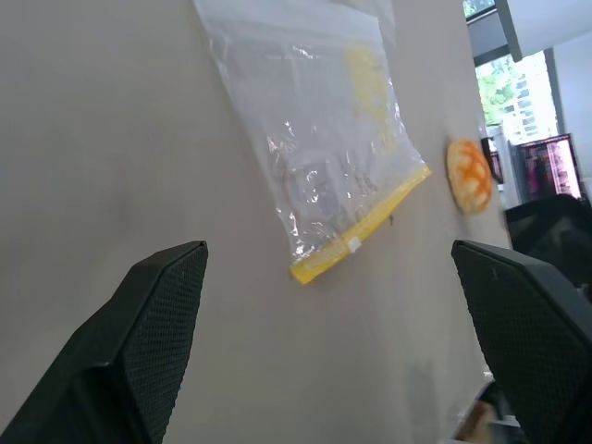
What distance separates the spot at (237,130) from the camera? Use cm.

15.9cm

Camera-to-spot at (84,367) range? Use cm.

5.6cm

Tell me the distance between the camera and the spot at (276,100). Use cm.

18.1cm

